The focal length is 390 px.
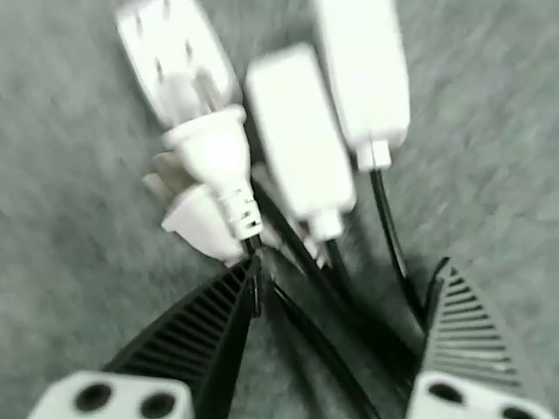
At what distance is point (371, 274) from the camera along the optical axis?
12.9cm

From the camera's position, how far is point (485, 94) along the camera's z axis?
125 mm

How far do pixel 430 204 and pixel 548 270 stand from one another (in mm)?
38

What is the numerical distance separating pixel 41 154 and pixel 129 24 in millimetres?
70

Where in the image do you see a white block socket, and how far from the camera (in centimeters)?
[170, 52], 13.3 centimeters

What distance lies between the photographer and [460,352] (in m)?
0.083

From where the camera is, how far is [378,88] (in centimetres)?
10.9

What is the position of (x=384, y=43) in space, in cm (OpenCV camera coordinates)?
(2.9, -4.6, 10.8)

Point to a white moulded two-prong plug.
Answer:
(214, 157)

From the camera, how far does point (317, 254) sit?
124 mm

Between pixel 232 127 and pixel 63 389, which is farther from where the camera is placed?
pixel 232 127

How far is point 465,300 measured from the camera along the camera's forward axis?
99mm

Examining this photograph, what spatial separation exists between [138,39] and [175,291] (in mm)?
89

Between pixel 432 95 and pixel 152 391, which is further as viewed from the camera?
pixel 432 95

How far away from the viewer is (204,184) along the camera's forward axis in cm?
12.4

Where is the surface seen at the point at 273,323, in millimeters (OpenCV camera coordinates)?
(-2, 39, 134)

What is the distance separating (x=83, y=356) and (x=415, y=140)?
145mm

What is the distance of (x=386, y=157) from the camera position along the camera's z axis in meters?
0.113

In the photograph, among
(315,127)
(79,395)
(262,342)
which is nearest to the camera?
(79,395)
